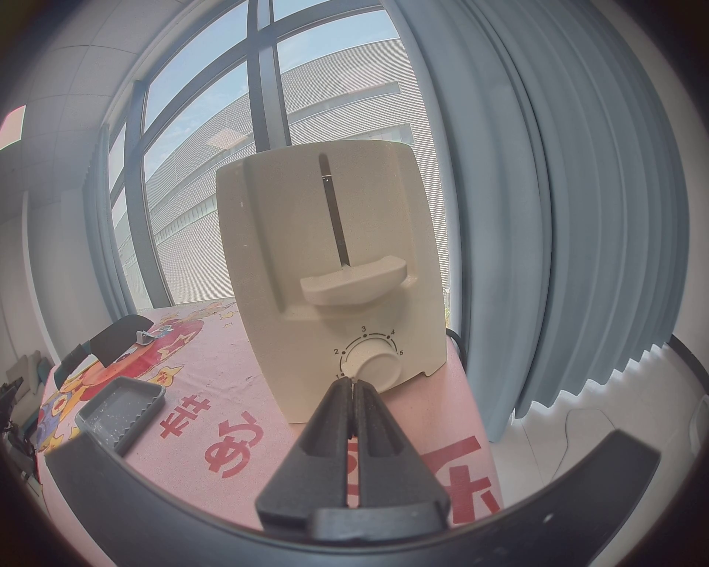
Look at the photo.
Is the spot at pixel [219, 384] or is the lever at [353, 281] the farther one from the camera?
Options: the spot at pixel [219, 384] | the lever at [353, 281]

the spot at pixel [219, 384]

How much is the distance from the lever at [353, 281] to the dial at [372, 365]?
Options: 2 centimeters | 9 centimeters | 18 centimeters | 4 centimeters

4 centimeters

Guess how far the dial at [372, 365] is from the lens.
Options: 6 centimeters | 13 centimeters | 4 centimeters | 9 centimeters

9 centimeters

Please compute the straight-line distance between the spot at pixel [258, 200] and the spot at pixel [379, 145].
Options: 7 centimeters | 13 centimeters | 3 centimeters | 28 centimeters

7 centimeters

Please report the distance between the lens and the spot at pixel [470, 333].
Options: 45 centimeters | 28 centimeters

45 centimeters

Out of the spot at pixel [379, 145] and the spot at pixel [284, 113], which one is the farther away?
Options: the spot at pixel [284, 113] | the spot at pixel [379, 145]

the spot at pixel [284, 113]

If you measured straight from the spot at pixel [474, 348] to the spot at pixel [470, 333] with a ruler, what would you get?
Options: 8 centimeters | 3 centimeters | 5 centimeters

5 centimeters

